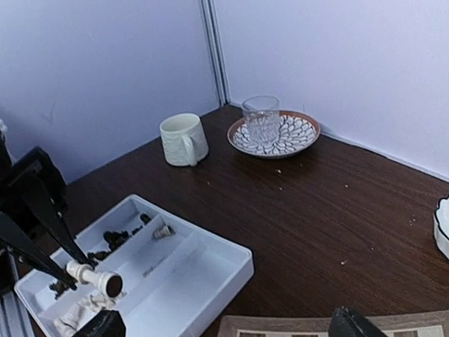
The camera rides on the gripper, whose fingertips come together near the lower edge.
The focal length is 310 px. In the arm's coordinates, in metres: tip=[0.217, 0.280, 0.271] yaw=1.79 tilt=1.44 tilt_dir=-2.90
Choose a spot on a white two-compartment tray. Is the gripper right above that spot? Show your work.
White two-compartment tray: pixel (181, 277)
Going straight down, the gripper lands: below the picture
Error right in the picture: about -0.100 m
Error up in the picture: about 0.230 m
Picture right, in the arm's axes = (cos(yaw), sin(yaw)) = (cos(1.79), sin(1.79)) = (-0.217, 0.976)
Picture up, in the arm's axes = (-sin(yaw), cos(yaw)) = (-0.976, -0.217)
Move = error right * picture right + error up * picture up = -0.100 * (-0.217, 0.976) + 0.230 * (-0.976, -0.217) = (-0.203, -0.148) m
Target = tip + move = (0.217, 0.280) + (-0.203, -0.148) = (0.014, 0.132) m
Length of the move = sqrt((-0.203)^2 + (-0.148)^2) = 0.251 m
Lined up (within 0.02 m)? 0.251 >= 0.02, so no
